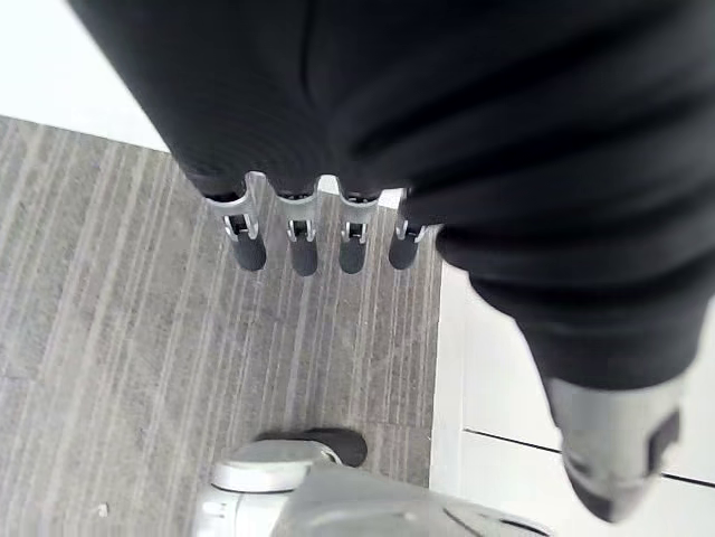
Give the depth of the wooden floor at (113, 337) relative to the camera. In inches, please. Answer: Estimated at 20.8 in.
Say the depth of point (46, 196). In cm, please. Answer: Roughly 54.7 cm.
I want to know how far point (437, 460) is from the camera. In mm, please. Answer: Depth: 605 mm.
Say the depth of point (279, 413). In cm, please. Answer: Somewhere near 57.2 cm.
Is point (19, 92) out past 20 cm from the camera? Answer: yes
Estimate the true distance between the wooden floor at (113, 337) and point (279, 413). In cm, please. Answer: Approximately 28.6 cm.
